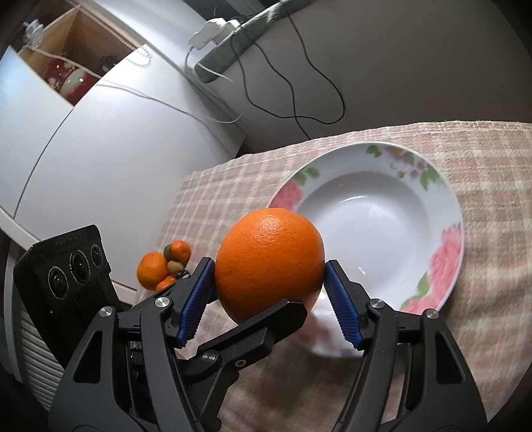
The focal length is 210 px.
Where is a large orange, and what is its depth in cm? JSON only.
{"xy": [270, 258], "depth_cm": 9.4}
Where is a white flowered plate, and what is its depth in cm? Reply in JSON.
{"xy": [385, 213], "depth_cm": 15.4}
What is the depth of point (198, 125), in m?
0.582
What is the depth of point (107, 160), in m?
0.384
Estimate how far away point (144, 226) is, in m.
0.464
